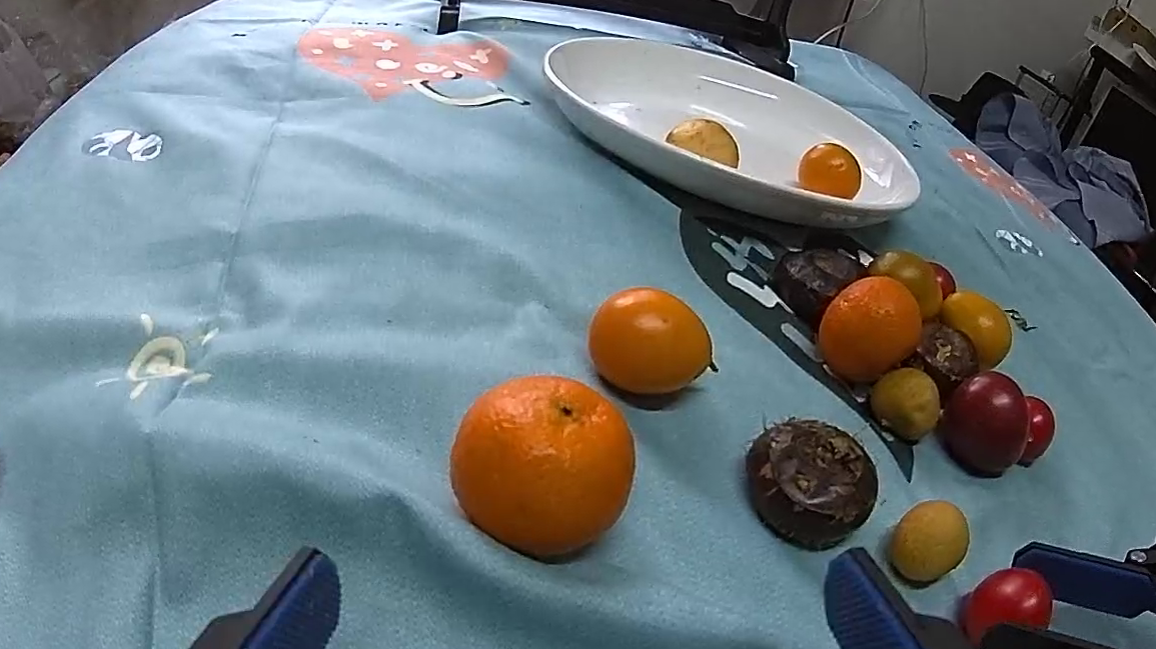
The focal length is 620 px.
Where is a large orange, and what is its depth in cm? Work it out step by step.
Location: (542, 454)
Endpoints: (457, 436), (628, 493)
Size in pixels = √((628 − 457)² + (493 − 436)²) = 180 px
Physical size ≈ 4.3 cm
Distance from the camera = focal length × physical size ÷ size in pixels = 620 × 4.3 ÷ 180 = 14.8 cm
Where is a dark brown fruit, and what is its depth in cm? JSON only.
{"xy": [816, 486], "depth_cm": 16.8}
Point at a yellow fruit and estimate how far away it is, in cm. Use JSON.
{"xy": [927, 549], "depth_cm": 16.0}
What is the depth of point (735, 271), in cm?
26.4
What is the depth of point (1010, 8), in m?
1.08
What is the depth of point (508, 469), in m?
0.14
